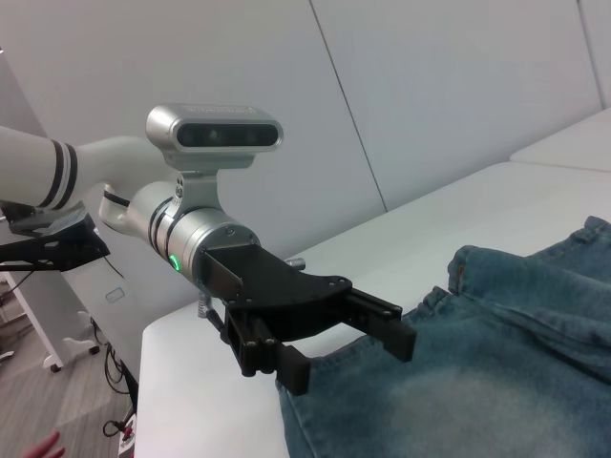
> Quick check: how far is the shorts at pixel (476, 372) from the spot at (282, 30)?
That's roughly 0.566 m.
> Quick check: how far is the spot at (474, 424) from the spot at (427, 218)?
That's roughly 0.444 m.
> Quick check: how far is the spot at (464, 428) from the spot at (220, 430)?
That's roughly 0.214 m.
